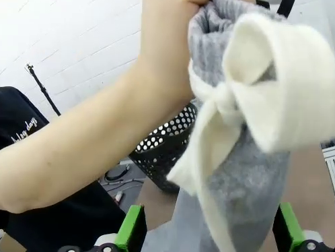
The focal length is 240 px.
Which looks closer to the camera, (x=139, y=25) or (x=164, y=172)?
(x=164, y=172)

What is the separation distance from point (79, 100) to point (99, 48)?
25.00 inches

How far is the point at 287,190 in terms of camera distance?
54.9 cm

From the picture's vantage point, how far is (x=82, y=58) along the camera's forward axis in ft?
6.71

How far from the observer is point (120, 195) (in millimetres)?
2254

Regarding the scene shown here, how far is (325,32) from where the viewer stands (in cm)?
136.9

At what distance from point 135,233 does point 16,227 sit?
20.97 inches

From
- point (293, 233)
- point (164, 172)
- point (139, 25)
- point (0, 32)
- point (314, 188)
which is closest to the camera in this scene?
point (293, 233)

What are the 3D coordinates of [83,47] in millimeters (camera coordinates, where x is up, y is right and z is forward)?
(686, -735, 1975)

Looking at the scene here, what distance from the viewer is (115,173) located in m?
2.60

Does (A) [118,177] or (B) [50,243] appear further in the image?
(A) [118,177]

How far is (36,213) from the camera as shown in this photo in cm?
50.2

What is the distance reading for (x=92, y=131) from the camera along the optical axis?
0.688 feet

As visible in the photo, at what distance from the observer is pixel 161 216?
26.57 inches

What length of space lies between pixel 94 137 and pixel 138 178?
7.310 ft

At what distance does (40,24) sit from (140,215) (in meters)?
2.37

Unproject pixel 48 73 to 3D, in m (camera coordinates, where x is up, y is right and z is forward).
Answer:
(0.535, -1.208, 2.237)
